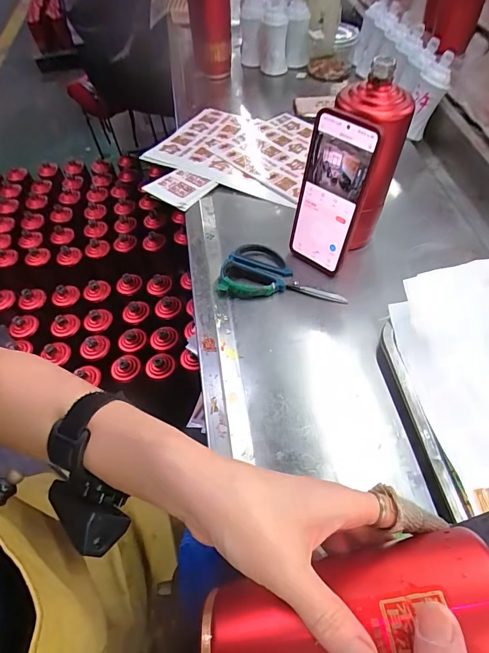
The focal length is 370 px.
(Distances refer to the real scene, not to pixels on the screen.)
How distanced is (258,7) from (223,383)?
90.2cm

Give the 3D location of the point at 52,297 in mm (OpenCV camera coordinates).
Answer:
(-545, -64, 1109)

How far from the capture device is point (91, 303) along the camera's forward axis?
3.658ft

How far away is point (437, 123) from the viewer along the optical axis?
2.460 feet

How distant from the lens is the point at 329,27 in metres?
0.986

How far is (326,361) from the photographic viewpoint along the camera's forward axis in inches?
16.34

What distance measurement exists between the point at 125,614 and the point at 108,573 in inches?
1.65

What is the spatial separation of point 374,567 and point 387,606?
24 mm

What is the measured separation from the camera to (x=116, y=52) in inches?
50.21

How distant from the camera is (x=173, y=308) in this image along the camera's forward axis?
1.051m

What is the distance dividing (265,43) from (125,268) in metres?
0.682

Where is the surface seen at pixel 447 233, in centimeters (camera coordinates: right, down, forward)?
(30.1, -13.0, 55.9)

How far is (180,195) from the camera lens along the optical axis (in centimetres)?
62.5

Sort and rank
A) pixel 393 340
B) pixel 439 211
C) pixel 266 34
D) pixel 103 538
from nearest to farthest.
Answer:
pixel 103 538
pixel 393 340
pixel 439 211
pixel 266 34

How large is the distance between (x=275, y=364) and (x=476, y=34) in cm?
103.9

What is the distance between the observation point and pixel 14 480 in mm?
220

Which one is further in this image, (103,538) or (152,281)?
(152,281)

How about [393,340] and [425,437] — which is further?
[393,340]

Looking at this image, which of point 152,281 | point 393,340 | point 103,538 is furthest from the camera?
point 152,281

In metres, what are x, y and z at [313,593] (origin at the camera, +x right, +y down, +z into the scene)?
(0.032, 0.126, 0.154)

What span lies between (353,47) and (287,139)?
0.356 metres

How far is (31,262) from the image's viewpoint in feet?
4.053

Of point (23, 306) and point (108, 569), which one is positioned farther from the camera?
point (23, 306)
